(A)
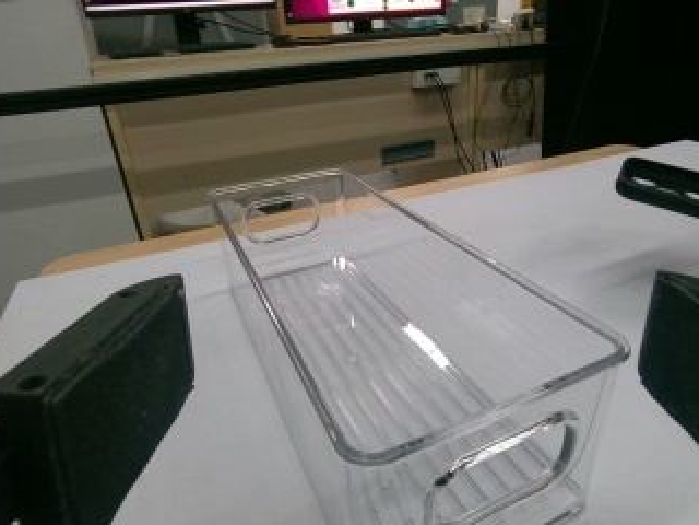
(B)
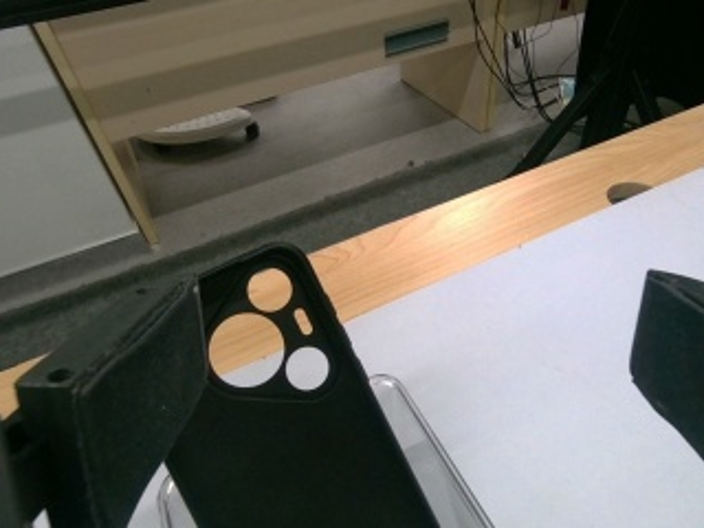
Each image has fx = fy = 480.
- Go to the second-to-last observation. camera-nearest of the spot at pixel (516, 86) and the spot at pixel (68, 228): spot at pixel (68, 228)
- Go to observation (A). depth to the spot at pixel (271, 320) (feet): 0.6
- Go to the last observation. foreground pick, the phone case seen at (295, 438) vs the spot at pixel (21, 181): phone case seen at (295, 438)
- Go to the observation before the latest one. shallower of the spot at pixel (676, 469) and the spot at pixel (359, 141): spot at pixel (676, 469)
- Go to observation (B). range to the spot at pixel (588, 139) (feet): 4.8
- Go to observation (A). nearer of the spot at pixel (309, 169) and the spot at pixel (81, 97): spot at pixel (81, 97)
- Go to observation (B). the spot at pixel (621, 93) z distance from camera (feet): 4.4
